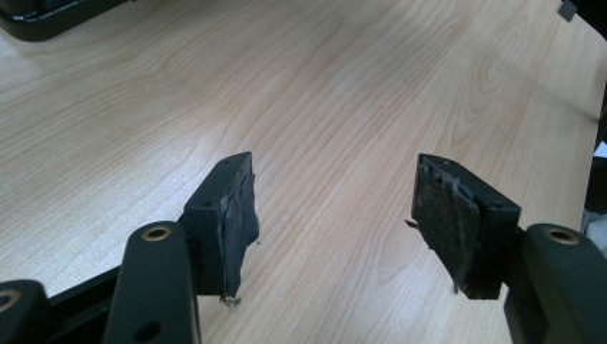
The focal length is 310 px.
<question>Identify the one closer to the camera: the point at (420,93) or the point at (437,166).</question>
<answer>Going with the point at (437,166).</answer>
<question>Range to the point at (272,208)?</question>
<answer>Approximately 173 mm.</answer>
<question>How much distance separates the camera from the point at (428,40)?</question>
<answer>Close to 281 mm.</answer>
<question>Give the depth of the point at (360,85) relative to the camera.</question>
<answer>Estimated at 231 mm.</answer>
<question>What depth does the camera see the point at (528,278) at?</question>
<answer>The point at (528,278) sits about 65 mm away.</answer>
<question>I'd like the distance from the camera to the point at (238,313).</question>
<answer>About 148 mm from the camera.</answer>
